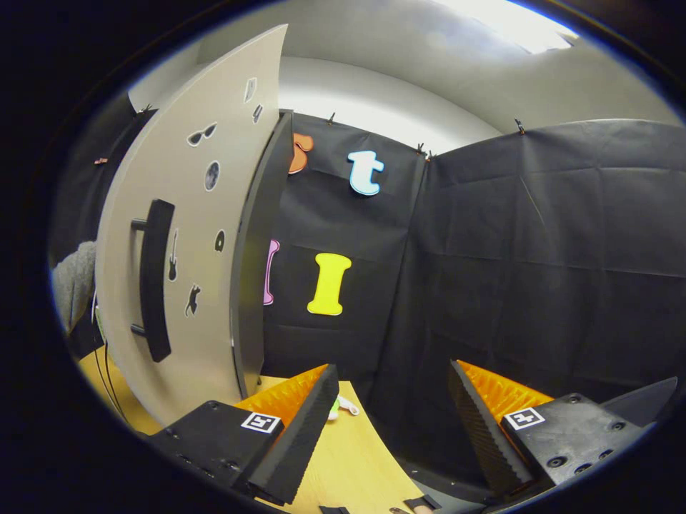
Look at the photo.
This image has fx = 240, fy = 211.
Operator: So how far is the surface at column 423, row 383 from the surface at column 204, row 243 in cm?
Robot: 97.0 centimetres
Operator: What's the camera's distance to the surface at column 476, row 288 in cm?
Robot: 68.8 centimetres
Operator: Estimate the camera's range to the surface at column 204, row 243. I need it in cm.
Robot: 28.3 centimetres
